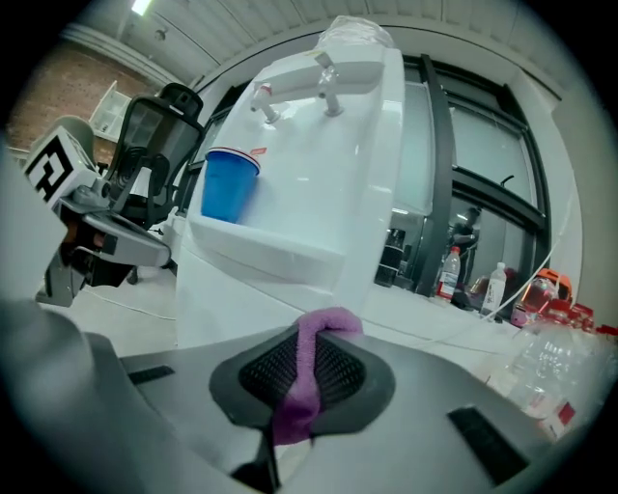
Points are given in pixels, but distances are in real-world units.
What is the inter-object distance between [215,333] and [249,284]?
0.097 meters

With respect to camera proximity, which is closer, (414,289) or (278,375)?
(278,375)

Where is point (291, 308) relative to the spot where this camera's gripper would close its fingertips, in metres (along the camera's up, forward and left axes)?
(0.004, 0.016, 0.008)

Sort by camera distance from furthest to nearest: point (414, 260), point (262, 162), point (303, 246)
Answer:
point (414, 260), point (262, 162), point (303, 246)

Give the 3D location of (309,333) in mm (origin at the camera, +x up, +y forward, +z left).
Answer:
(-57, 94, -1)

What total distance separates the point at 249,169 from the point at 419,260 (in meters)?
0.769

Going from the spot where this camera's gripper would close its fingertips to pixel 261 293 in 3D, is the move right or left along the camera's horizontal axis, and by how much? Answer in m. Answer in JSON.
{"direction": "left", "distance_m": 0.038}

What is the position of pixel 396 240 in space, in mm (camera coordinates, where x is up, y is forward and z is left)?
(46, 529, -351)

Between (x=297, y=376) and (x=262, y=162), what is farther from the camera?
(x=262, y=162)

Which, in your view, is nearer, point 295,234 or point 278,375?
point 278,375

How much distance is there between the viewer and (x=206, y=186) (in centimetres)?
14.4

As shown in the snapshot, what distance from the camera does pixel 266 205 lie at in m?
0.175

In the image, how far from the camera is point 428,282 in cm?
52.1

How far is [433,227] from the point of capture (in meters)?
0.538

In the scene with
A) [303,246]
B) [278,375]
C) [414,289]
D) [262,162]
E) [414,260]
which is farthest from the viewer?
[414,260]

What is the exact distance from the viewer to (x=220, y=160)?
0.130 m

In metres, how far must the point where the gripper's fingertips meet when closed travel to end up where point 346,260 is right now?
0.059

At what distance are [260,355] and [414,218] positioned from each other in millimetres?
890

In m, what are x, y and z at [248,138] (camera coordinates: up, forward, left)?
(0.198, 0.205, 0.104)

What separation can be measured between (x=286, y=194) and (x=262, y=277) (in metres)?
0.100

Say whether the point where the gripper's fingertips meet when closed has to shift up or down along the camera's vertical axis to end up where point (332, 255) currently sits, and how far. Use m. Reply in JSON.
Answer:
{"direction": "up", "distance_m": 0.051}

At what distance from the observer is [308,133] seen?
166 mm

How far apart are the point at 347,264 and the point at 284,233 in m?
0.082

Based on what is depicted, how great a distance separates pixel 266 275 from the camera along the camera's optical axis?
13.3 cm

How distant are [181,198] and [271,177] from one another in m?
2.241

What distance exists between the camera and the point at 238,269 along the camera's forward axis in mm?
147

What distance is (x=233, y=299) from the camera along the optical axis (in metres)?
0.147
